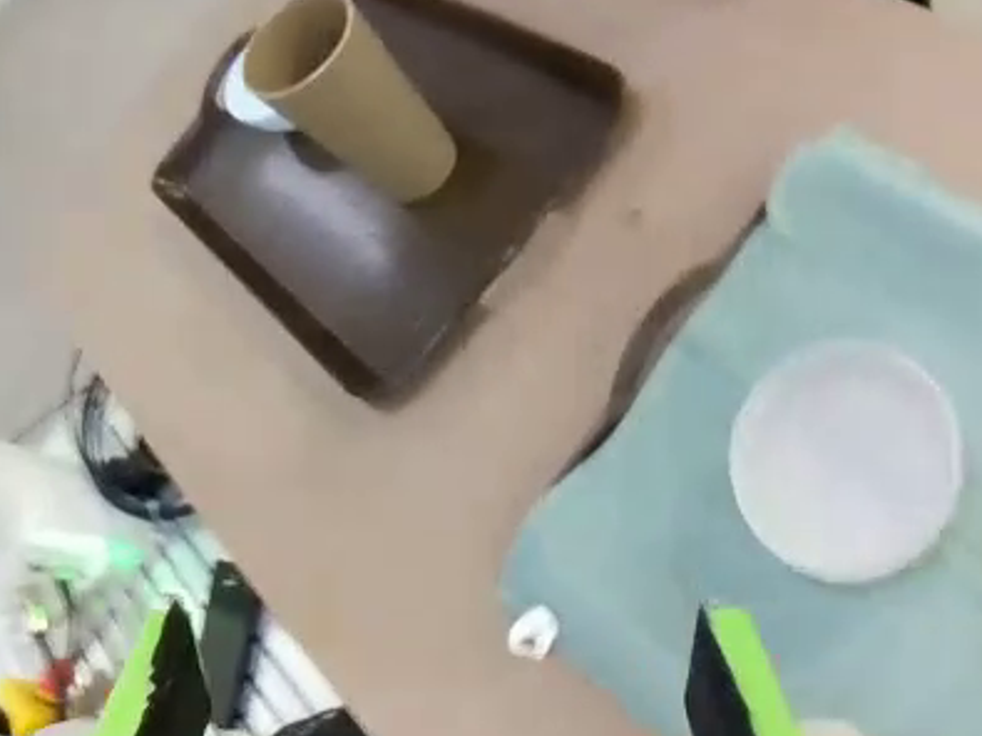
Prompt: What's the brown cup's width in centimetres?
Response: 7.2 centimeters

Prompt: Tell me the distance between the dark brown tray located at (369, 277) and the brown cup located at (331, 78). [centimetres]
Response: 17.2 centimeters

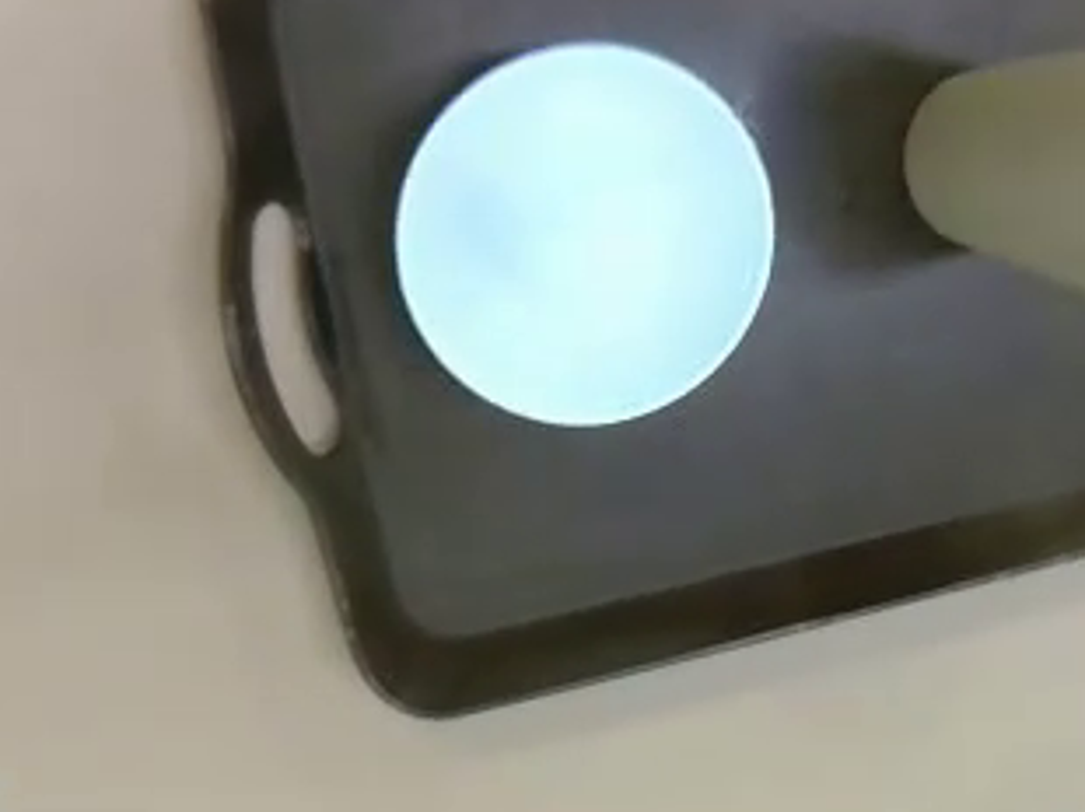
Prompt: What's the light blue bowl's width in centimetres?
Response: 11.4 centimeters

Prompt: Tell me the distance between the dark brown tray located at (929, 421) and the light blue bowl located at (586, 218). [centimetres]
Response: 16.7 centimeters

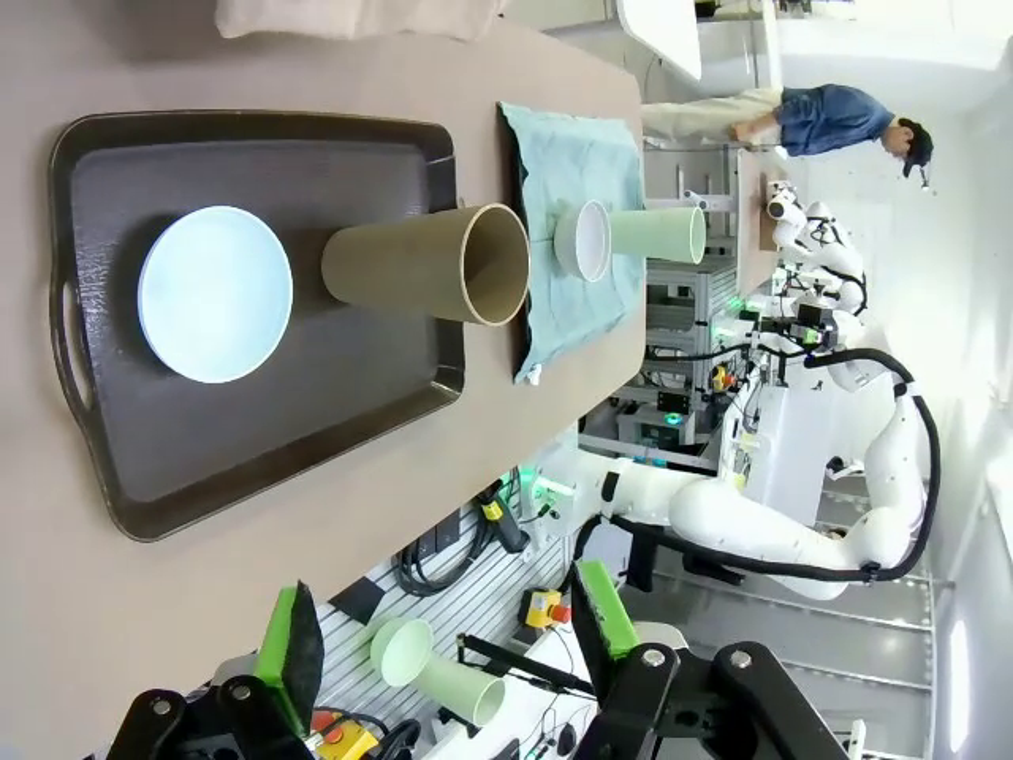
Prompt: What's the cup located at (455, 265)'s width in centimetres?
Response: 7.0 centimeters

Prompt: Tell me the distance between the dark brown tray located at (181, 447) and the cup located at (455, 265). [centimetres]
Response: 24.1 centimeters

